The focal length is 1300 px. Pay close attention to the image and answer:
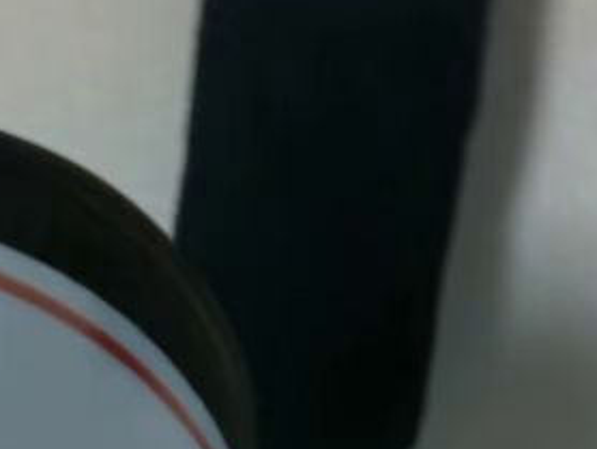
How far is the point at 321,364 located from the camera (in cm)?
26.6

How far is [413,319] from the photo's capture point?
0.263 meters

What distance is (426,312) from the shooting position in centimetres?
26.4

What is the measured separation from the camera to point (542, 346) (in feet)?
0.901

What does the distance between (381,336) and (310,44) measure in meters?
0.059

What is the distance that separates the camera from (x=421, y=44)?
0.252 m

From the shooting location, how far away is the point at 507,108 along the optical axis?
0.267m

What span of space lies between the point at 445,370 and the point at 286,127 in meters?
0.064

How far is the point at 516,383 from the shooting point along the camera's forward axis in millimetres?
277

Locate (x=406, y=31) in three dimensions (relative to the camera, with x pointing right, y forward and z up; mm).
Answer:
(20, 252, 36)

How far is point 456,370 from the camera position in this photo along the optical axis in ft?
0.913

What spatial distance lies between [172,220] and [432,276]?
0.195 ft

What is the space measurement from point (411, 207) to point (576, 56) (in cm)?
4.4

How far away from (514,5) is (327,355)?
0.079 metres

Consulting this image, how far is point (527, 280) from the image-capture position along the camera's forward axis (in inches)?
10.73

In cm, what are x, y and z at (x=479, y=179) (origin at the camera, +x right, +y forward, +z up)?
(3.7, 27.0, 0.9)

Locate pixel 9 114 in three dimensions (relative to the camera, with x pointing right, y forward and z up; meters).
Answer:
(-0.063, 0.286, 0.024)
